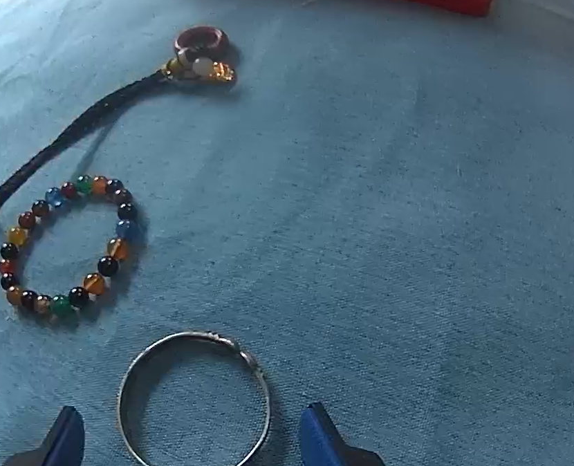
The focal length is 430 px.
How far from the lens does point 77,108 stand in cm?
20.1

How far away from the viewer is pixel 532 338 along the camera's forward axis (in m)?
0.12

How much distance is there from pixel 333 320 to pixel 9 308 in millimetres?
125

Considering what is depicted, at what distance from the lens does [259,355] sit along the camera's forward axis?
0.418 feet

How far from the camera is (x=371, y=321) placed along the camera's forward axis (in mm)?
131

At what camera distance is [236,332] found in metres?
0.13

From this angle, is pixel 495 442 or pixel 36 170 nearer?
pixel 495 442

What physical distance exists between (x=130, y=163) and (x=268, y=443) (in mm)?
127

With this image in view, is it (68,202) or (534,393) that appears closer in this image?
(534,393)

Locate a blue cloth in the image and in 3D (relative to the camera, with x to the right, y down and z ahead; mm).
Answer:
(433, 246), at (52, 3, 144)

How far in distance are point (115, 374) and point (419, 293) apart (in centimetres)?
10.4

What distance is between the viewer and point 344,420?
116mm

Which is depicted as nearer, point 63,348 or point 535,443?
point 535,443

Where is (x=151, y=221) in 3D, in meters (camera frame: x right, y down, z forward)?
(-0.051, -0.005, 0.157)

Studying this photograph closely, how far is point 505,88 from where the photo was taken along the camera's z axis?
0.19 m

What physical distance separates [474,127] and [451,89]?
25 mm

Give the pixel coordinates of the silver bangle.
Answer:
[193, 408]

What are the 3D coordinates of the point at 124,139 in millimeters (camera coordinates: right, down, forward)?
(-72, -45, 183)

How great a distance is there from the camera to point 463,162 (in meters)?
0.16
